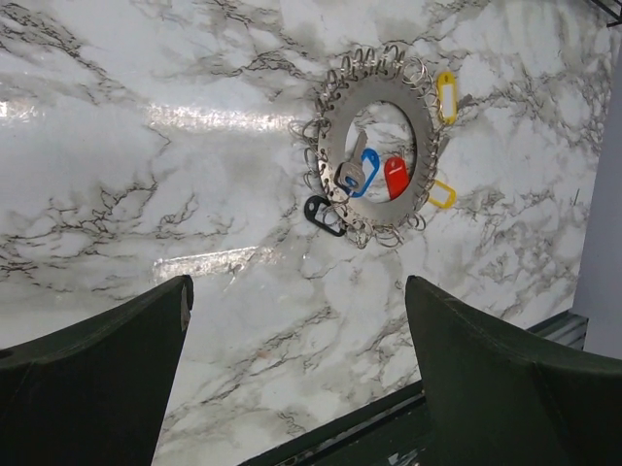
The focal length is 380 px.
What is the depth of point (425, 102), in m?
0.35
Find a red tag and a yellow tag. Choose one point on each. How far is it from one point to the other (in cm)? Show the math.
Red tag: at (396, 174), depth ~ 34.4 cm
Yellow tag: at (445, 84), depth ~ 36.1 cm
Difference in the image plane ~ 10.3 cm
Depth difference = 36.1 - 34.4 = 1.7 cm
Straight-line distance = sqrt(difference in the image plane**2 + depth difference**2) = sqrt(10.3**2 + 1.7**2) = 10.4 cm
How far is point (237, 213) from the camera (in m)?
0.26
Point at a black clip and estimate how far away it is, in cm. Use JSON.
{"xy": [312, 206], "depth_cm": 29.9}
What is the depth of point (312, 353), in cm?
32.9
